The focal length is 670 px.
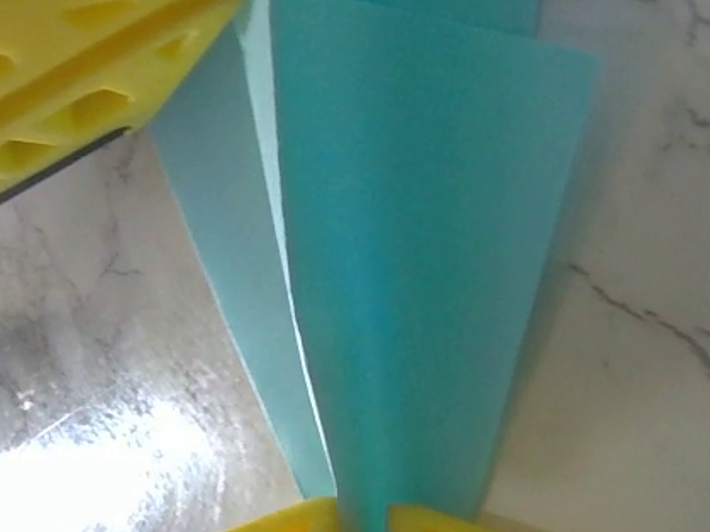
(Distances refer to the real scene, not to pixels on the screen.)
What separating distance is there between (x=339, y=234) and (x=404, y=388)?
2.2cm

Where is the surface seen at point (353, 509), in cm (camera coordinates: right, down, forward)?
(0.0, 3.4, 9.4)

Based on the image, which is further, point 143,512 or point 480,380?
point 143,512

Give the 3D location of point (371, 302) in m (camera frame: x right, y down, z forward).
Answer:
(0.002, 0.005, 0.086)

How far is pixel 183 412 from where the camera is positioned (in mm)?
138

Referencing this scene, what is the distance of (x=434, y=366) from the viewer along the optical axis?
84mm

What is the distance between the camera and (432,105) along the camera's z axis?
0.077 meters

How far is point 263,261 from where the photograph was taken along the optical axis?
0.111m

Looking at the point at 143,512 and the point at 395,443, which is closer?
the point at 395,443

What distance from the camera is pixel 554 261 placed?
76 millimetres

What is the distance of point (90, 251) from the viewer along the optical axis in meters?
0.159

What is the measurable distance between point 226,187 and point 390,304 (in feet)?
0.144

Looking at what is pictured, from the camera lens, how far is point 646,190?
6.8cm

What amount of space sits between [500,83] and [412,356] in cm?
3.5

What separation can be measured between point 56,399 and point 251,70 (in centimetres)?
13.2

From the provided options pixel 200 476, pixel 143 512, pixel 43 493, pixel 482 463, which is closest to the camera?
pixel 482 463

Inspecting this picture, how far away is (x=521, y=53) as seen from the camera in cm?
7.2

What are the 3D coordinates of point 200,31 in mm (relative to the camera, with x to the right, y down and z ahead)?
(-18, -27, 76)

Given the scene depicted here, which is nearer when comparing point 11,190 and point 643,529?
point 643,529

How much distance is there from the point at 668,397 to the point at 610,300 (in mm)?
12

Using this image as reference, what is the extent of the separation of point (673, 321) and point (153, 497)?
0.125 meters

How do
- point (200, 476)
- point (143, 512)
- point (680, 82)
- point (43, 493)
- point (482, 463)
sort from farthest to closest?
point (43, 493), point (143, 512), point (200, 476), point (482, 463), point (680, 82)

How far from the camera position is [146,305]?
0.143m
